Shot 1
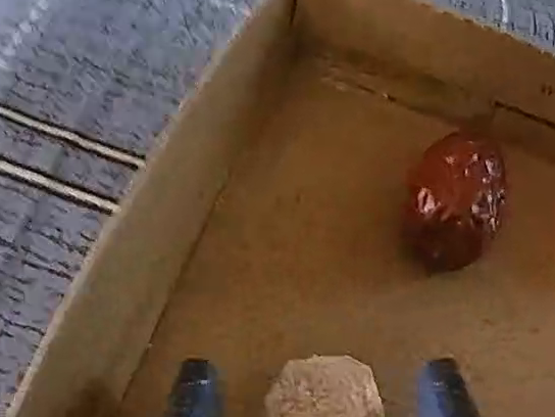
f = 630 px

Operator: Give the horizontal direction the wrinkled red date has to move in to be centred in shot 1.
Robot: Left
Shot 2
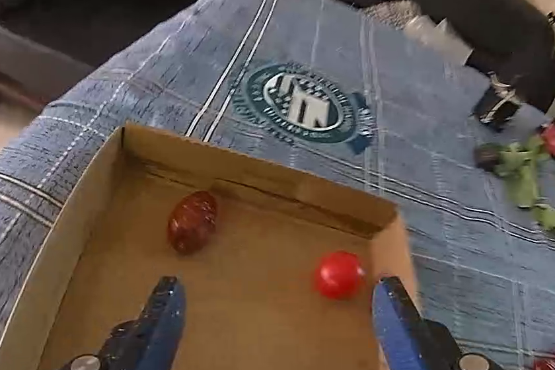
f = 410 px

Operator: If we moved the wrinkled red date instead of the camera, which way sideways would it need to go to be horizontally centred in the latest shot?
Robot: Right
